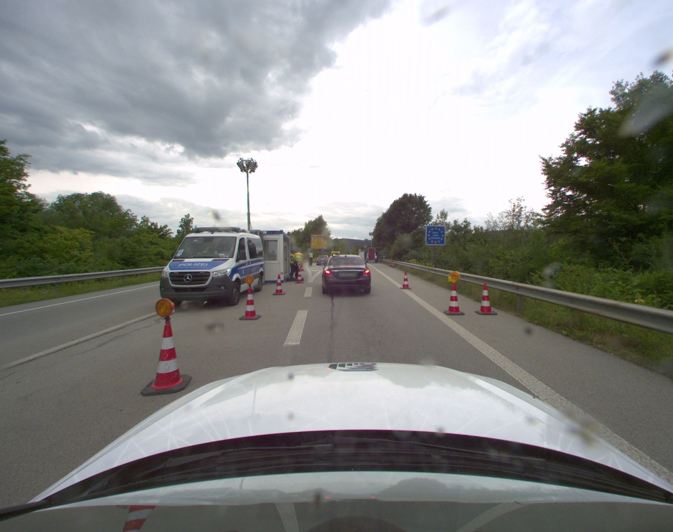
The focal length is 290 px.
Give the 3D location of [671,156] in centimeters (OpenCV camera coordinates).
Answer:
(1251, -403, 1024)

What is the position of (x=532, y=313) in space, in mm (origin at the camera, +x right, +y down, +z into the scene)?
(4319, 1035, 6313)

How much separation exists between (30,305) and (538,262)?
17646mm

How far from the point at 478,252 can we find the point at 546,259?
16.6ft

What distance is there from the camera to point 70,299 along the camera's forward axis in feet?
35.8

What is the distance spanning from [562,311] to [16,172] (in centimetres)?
2978

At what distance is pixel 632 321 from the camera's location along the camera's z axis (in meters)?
4.14

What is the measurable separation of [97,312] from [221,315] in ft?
11.9

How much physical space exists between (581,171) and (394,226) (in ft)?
130

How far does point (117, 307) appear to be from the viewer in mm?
9057

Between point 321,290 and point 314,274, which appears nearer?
point 321,290

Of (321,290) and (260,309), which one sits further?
(321,290)

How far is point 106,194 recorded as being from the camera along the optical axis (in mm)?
75102

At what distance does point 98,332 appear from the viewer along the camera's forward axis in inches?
243

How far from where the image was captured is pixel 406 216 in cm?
4982

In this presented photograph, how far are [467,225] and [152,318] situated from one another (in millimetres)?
21450

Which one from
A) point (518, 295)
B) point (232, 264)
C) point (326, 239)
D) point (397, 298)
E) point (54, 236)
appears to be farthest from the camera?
point (326, 239)

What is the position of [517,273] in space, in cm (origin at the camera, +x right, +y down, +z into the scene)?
(732, 29, 1154)

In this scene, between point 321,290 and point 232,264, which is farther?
point 321,290

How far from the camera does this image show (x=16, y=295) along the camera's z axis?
12.2m

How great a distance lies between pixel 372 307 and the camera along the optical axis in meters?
8.32

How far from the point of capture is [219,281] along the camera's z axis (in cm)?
834

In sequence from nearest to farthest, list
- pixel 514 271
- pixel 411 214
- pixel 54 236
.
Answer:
pixel 514 271 → pixel 54 236 → pixel 411 214
